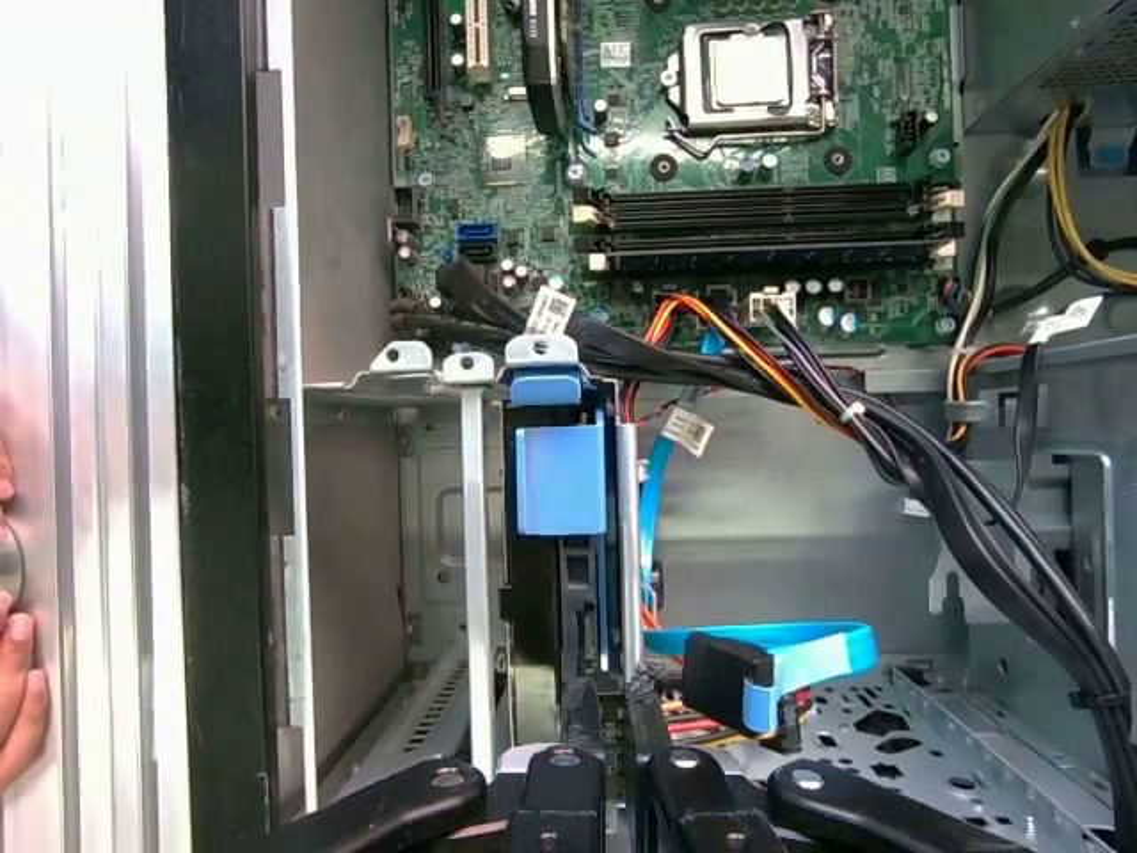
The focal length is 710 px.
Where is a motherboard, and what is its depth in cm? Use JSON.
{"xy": [748, 155], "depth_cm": 30.3}
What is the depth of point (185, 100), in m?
0.16
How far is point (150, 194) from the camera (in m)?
0.34
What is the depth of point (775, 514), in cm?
32.3
